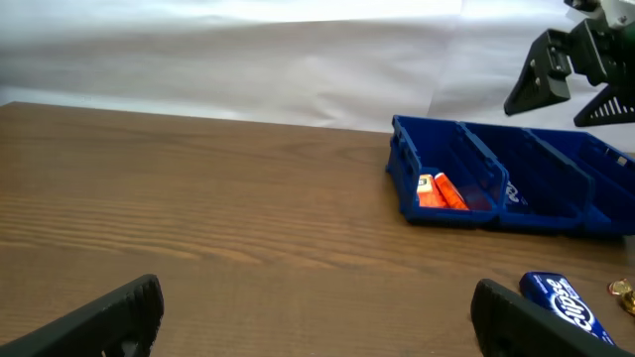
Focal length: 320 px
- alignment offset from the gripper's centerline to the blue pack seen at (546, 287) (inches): right by 8.1, then down by 5.7
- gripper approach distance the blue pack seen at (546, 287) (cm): 15.9
